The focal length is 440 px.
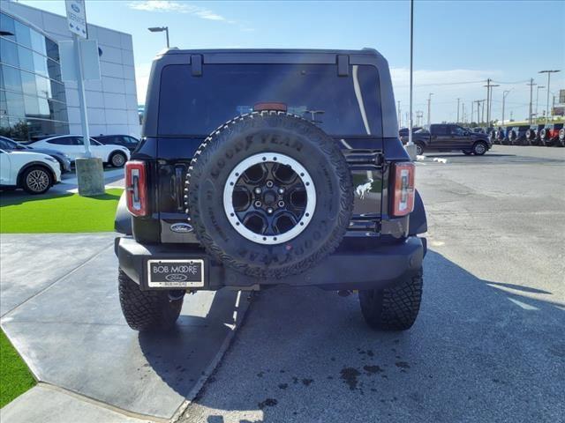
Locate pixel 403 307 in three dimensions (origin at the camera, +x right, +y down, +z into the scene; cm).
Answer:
(88, 70, 324)

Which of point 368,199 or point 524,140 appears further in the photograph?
point 524,140

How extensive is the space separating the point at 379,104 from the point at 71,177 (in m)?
14.8

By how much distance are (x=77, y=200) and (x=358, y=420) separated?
9172 millimetres

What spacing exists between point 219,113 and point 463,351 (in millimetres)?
2390

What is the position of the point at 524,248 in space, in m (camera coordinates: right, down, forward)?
(3.21, 0.50, 5.86)

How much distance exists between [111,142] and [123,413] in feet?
69.7

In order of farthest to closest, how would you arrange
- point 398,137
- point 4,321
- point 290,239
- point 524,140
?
point 524,140 → point 4,321 → point 398,137 → point 290,239

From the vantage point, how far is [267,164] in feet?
7.87

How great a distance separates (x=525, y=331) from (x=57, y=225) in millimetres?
6896

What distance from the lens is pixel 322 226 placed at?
2381 millimetres

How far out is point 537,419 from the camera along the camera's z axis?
2367 mm

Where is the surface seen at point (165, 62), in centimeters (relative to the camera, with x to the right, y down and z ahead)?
(-77, -98, 290)

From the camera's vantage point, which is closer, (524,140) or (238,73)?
(238,73)

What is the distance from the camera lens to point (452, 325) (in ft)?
11.7

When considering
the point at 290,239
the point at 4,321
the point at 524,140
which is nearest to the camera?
the point at 290,239

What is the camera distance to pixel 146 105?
112 inches

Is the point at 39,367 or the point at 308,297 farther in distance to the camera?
the point at 308,297

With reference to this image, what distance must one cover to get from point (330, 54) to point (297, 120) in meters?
0.80

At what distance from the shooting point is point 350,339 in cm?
335

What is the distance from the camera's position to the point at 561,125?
3028 cm

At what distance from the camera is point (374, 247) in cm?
279

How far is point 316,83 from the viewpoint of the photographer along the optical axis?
298 centimetres
